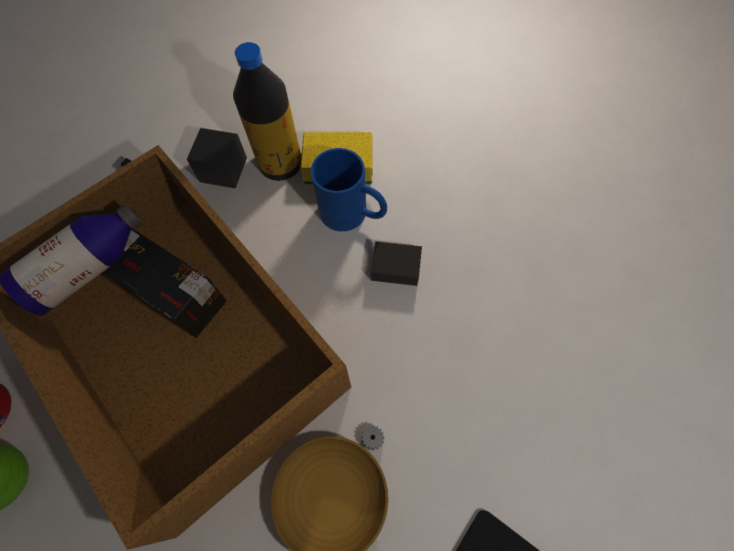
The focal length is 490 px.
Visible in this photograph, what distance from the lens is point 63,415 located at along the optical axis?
49.8 cm

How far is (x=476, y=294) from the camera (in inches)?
26.30

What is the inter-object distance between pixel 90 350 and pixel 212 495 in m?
0.27

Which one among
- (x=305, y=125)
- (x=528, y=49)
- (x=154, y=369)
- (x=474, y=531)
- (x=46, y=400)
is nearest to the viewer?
(x=46, y=400)

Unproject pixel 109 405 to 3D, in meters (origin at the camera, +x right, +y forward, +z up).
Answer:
(-0.324, 0.615, -0.163)

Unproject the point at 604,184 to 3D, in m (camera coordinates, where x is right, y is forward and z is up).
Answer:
(0.356, 0.735, 0.137)

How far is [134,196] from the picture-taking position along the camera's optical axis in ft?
2.15

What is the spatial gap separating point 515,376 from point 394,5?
69.7 centimetres

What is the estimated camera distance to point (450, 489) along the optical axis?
1.874 feet

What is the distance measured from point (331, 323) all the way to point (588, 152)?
47.8 centimetres

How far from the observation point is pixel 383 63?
2.758 feet

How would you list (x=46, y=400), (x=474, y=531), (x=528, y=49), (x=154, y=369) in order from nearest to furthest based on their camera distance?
(x=46, y=400) → (x=474, y=531) → (x=154, y=369) → (x=528, y=49)

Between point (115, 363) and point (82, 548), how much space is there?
212 millimetres

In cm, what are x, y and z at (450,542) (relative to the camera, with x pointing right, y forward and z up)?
(9.3, 54.9, -30.0)

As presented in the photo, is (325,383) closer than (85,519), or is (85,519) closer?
(325,383)

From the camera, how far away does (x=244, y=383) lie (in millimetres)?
622

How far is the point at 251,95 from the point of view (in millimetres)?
601

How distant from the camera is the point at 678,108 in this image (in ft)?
2.59

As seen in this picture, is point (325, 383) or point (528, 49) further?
point (528, 49)

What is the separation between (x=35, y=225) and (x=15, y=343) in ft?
0.48

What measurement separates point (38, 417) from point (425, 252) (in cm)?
54.4

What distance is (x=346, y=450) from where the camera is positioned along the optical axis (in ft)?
1.89
